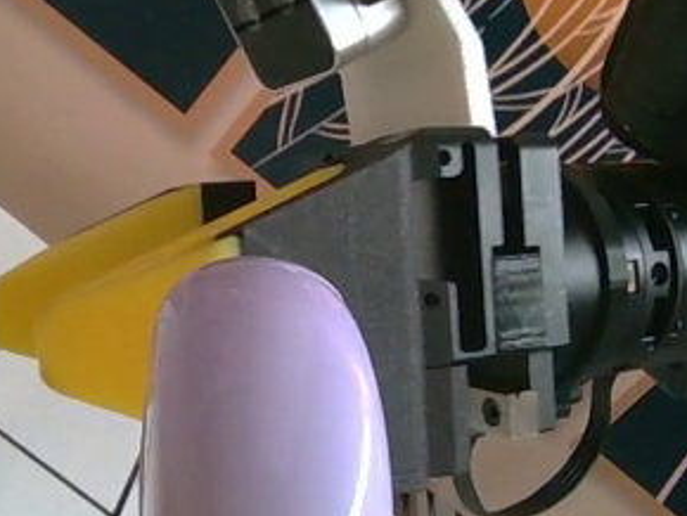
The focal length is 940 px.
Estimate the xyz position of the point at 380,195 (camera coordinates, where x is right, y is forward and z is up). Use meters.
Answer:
(0.006, 0.162, 0.011)

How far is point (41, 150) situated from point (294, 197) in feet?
1.828

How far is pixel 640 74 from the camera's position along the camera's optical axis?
238 mm

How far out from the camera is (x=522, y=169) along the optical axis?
7.16 inches

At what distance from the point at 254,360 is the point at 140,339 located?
0.079 m

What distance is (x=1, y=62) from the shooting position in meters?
0.655

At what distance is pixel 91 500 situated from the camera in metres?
0.455

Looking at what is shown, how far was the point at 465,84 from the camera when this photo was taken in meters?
0.209

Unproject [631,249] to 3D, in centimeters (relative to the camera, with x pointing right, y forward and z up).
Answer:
(6.8, 22.9, 0.2)

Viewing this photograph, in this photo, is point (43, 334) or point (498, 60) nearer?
point (43, 334)

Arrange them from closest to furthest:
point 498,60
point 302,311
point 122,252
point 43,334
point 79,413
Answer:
point 302,311, point 43,334, point 122,252, point 79,413, point 498,60

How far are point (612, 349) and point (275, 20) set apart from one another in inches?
4.37

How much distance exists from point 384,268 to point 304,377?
0.087 meters

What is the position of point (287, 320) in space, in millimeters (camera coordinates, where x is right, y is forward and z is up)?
(-5, 81, -5)

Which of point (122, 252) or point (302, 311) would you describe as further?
point (122, 252)

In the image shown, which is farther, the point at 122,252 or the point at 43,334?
the point at 122,252

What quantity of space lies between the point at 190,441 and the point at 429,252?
111 millimetres

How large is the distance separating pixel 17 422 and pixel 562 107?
0.414 m

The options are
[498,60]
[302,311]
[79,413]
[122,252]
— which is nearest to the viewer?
[302,311]

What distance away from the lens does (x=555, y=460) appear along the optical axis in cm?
73.8

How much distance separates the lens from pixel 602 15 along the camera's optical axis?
2.087ft

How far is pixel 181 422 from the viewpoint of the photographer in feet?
0.248

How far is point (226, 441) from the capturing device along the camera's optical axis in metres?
0.073
